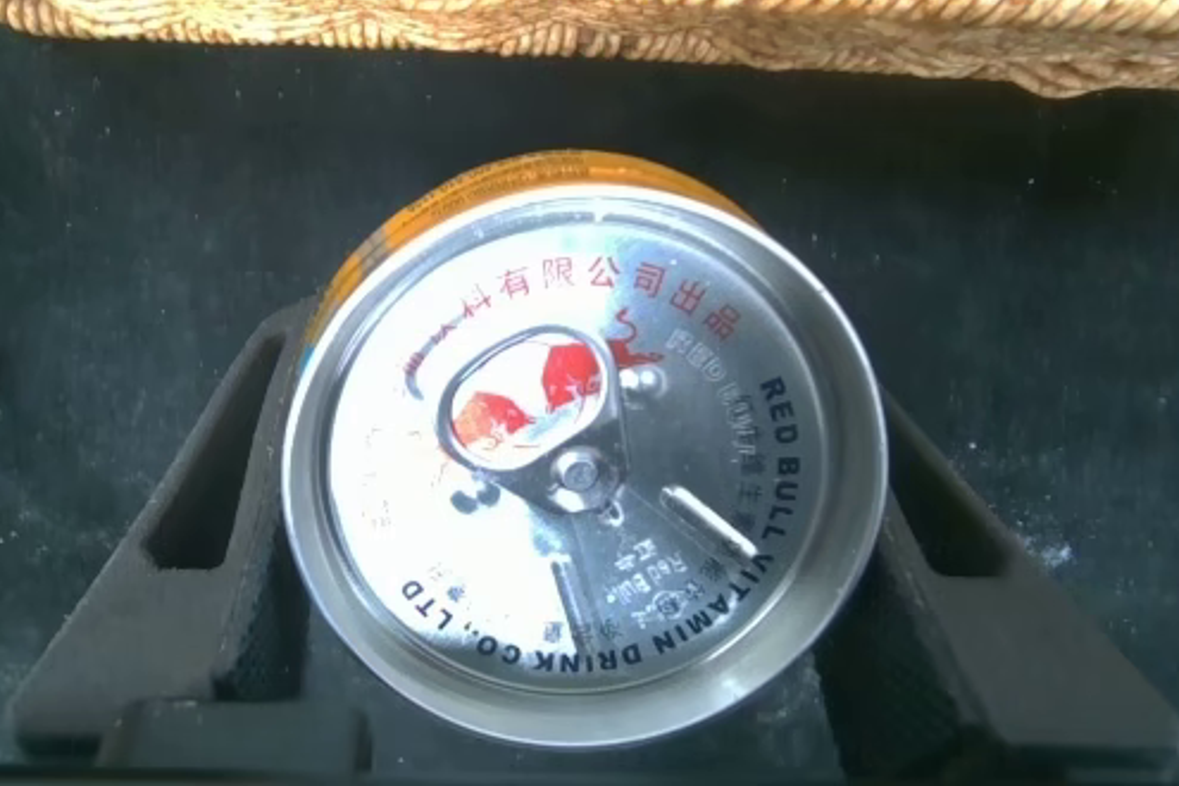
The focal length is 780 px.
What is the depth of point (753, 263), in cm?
8.1
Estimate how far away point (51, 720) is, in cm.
6.7
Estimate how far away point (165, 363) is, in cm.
15.9
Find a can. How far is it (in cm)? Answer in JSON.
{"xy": [589, 441], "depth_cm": 8.5}
